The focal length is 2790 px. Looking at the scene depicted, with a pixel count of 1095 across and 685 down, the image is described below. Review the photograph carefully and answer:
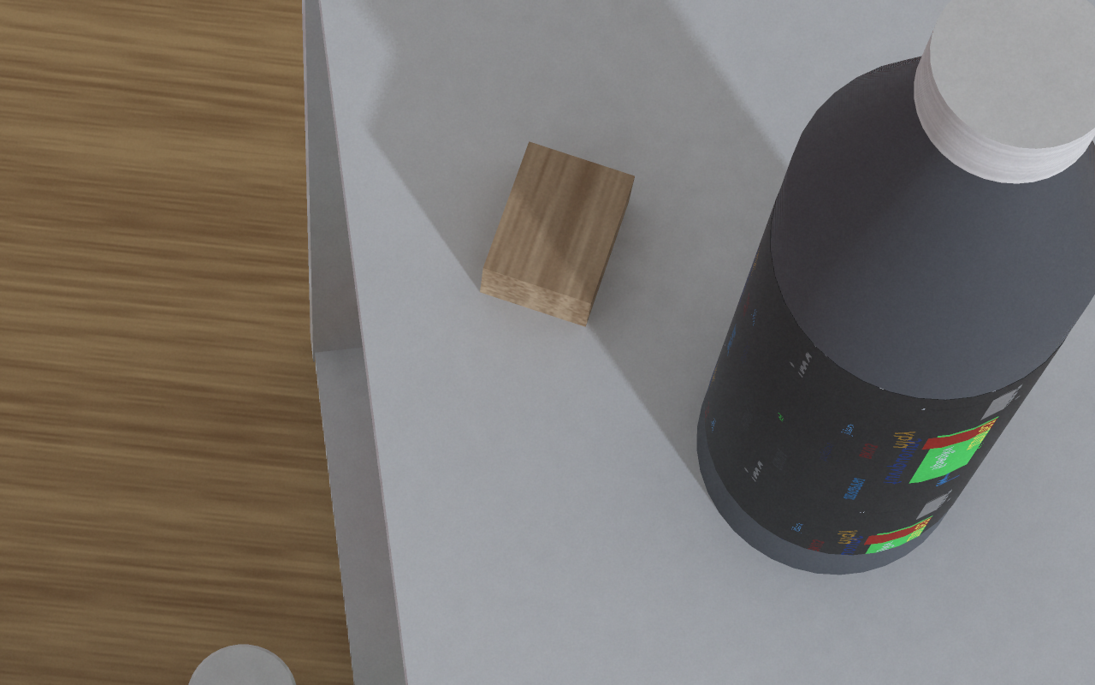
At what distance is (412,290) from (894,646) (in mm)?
129

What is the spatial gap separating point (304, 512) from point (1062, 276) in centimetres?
49.5

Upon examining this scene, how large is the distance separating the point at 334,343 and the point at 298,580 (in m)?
0.080

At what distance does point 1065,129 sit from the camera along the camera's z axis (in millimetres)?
428

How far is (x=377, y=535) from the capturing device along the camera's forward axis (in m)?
0.918

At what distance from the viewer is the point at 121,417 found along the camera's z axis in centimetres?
93.6

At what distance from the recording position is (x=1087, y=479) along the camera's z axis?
606 millimetres

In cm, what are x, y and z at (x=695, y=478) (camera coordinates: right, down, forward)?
(3.2, 2.9, 60.0)

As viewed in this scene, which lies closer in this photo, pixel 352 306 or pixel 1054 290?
pixel 1054 290

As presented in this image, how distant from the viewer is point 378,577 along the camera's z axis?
913 millimetres

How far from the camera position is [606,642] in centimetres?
58.6

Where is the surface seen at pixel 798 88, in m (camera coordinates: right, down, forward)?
(0.057, -0.058, 0.635)

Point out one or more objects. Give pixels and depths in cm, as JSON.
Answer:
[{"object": "bottle", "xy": [908, 288], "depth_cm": 46.4}]

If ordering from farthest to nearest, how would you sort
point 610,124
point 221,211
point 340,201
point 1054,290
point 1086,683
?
1. point 221,211
2. point 340,201
3. point 610,124
4. point 1086,683
5. point 1054,290

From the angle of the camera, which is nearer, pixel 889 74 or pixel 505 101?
pixel 889 74

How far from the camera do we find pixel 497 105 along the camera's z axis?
0.628m

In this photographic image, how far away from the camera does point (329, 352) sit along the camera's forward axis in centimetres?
94.0

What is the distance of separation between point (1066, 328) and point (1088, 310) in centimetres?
14.5
